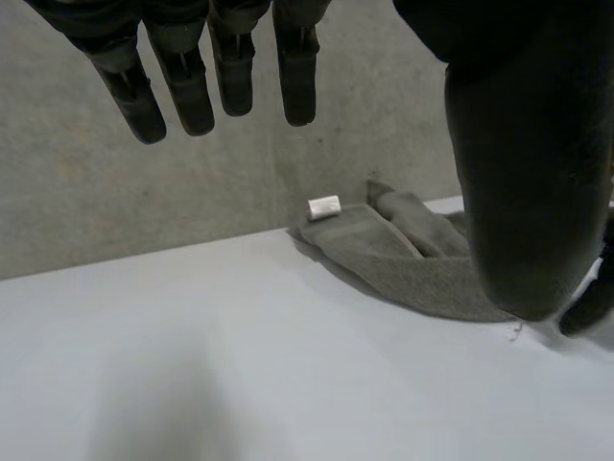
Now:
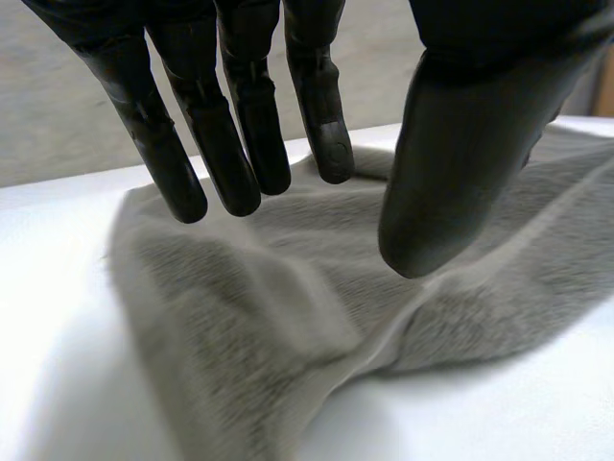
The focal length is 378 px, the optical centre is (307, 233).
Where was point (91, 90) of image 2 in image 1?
[138, 182]
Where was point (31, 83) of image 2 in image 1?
[86, 178]
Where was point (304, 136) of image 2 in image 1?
hidden
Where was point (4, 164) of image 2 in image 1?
[57, 250]
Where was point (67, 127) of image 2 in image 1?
[114, 215]
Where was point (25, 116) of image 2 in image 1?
[78, 207]
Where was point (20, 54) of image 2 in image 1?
[79, 154]
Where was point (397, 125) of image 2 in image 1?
[438, 202]
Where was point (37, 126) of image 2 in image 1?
[88, 215]
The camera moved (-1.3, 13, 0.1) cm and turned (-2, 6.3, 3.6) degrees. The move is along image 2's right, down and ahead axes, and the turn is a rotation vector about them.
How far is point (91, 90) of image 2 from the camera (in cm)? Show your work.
In image 1: (138, 182)
Lens distortion: small
Corrected for the turn = (138, 182) rotated by (2, -6.3, -3.6) degrees = (81, 178)
Disparity in y = 178 - 90 = 88 px
Pixels from centre = 178 - 233 = -55 px
Depth = (focal length * move down - pixels from centre * move ahead) / disparity = (378 * 13 - (-55) * 0.1) / 88 = (4914 - (-5.5)) / 88 = 4919.5 / 88 = 55.9 cm
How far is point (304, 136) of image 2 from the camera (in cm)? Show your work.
In image 1: hidden, so can't triangulate
Depth by eye: about 74.9 cm
